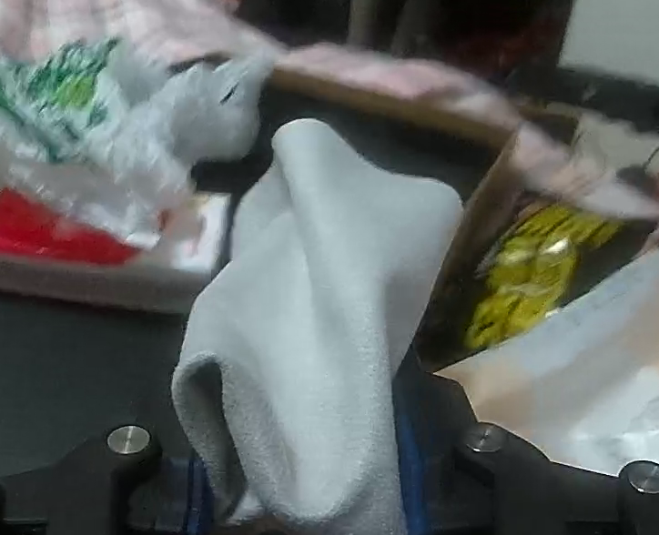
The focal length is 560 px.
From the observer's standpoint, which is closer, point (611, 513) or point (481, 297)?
point (611, 513)

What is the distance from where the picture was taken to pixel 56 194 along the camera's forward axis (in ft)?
0.561

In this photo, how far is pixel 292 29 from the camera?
1354mm

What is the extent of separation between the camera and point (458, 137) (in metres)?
0.313

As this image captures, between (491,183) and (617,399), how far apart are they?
13.0 centimetres

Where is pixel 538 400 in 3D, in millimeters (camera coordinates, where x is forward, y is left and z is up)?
(145, -57, -38)

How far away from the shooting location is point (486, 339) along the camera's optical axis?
0.202m

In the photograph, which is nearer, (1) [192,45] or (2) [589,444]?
(2) [589,444]

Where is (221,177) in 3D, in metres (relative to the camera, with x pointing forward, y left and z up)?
(0.257, 0.050, 0.041)

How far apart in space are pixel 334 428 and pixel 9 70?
6.90 inches

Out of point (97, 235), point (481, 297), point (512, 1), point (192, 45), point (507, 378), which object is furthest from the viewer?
point (512, 1)

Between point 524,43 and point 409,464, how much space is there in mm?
1449

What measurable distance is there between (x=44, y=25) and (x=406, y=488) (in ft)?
1.847

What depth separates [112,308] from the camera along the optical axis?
0.650ft

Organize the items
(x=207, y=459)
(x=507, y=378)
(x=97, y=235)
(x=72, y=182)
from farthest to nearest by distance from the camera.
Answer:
(x=97, y=235), (x=72, y=182), (x=507, y=378), (x=207, y=459)

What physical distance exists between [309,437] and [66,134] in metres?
0.138

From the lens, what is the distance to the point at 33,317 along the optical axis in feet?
0.614

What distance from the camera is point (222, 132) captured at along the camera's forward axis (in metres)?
0.245

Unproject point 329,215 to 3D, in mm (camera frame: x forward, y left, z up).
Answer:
(118, 0, 11)

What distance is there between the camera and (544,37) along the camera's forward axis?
124.3 centimetres

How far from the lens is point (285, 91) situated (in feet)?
1.177

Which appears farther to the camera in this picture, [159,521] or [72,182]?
[72,182]
